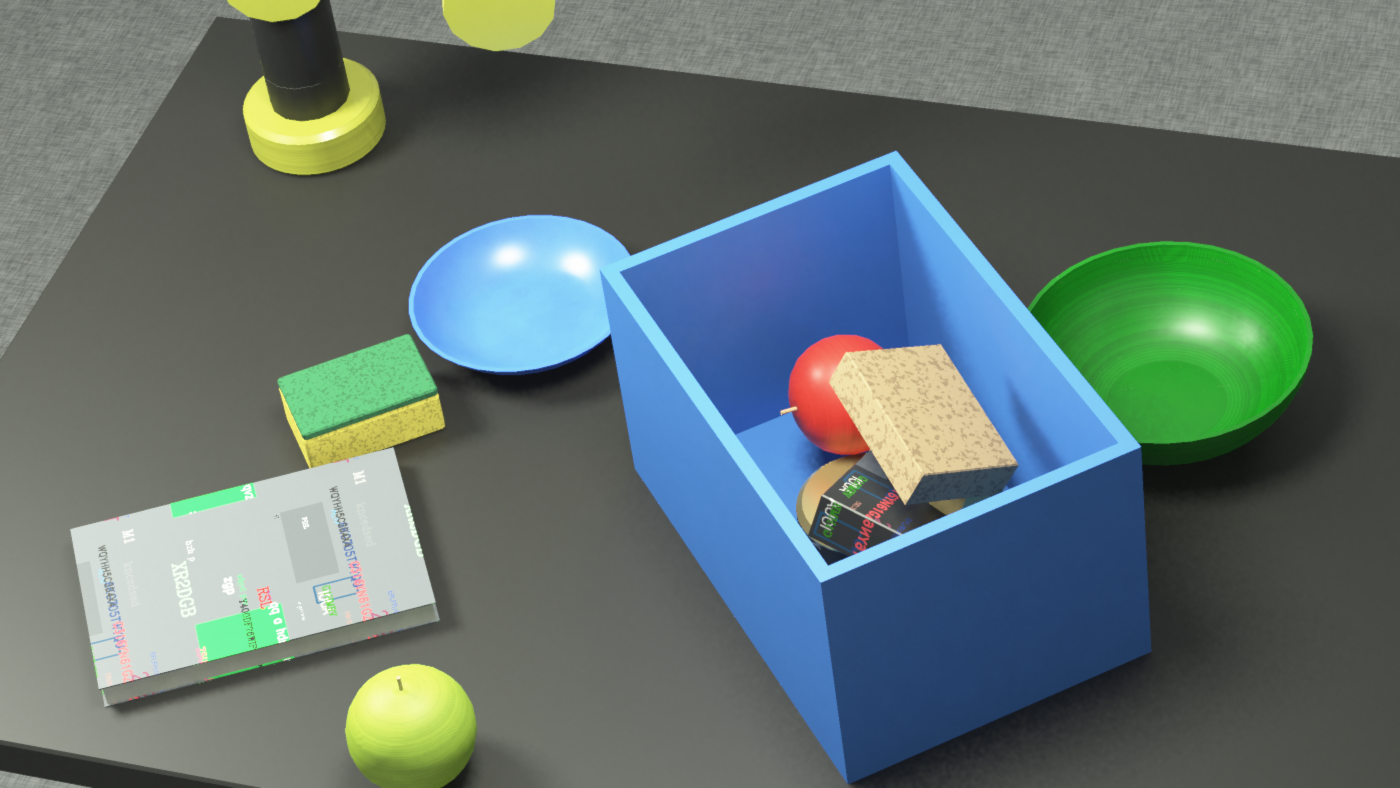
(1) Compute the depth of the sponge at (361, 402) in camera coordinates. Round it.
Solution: 2.5 metres
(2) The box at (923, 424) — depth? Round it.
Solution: 2.2 metres
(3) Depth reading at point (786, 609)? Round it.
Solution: 2.2 metres
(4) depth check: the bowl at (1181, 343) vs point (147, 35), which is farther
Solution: Point (147, 35)
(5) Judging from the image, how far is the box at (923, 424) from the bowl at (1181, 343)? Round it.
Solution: 0.3 metres
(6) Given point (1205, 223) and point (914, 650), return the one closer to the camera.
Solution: Point (914, 650)
